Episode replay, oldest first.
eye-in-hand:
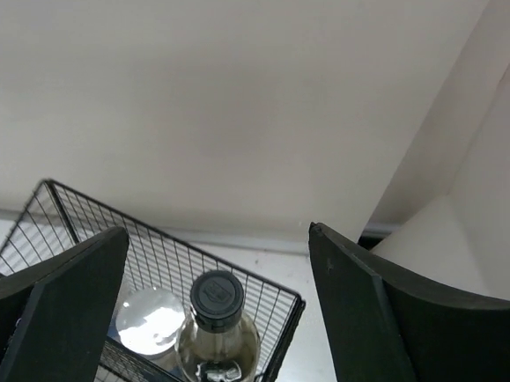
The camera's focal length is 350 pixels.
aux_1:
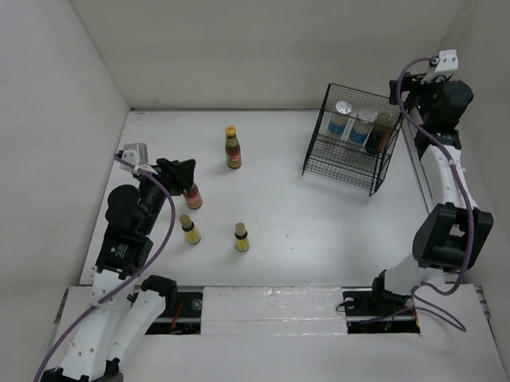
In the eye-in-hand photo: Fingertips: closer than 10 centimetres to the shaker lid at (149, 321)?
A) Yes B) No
B) No
